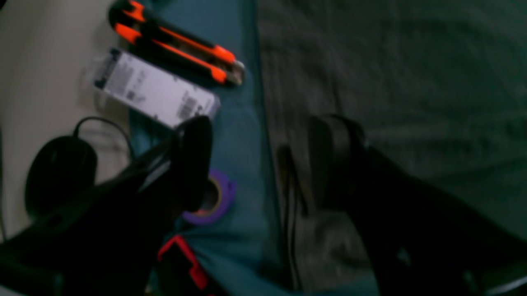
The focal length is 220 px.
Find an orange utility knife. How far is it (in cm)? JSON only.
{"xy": [180, 47], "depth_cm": 22.6}
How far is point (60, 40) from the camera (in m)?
0.272
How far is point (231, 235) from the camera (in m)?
0.216
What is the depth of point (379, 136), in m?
0.201
